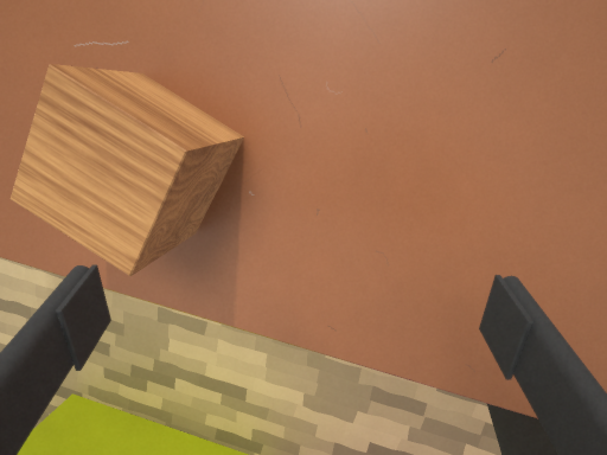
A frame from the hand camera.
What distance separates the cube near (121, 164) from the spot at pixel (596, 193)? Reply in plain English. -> Approximately 18.7 cm.
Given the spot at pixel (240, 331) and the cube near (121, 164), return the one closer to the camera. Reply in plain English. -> The cube near (121, 164).
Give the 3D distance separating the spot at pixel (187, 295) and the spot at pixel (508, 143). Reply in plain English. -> roughly 17.4 cm
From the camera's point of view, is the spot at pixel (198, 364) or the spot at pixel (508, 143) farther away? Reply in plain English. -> The spot at pixel (198, 364) is more distant.
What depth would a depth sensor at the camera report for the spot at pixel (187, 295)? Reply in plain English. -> Approximately 22.8 cm.
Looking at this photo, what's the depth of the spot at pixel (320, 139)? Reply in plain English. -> The depth is 18.8 cm.
